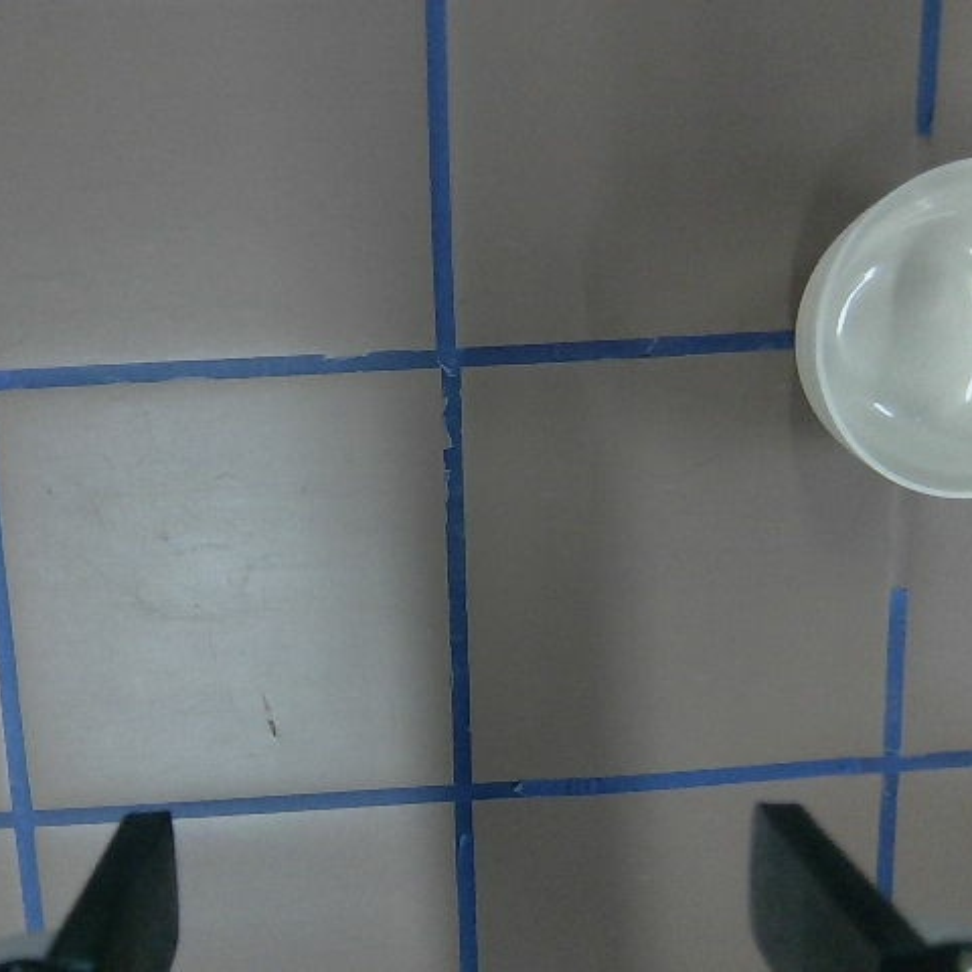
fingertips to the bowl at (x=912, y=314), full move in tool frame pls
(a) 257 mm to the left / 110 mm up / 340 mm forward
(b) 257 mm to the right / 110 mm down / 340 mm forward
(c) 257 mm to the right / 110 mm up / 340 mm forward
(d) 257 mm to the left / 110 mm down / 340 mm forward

c

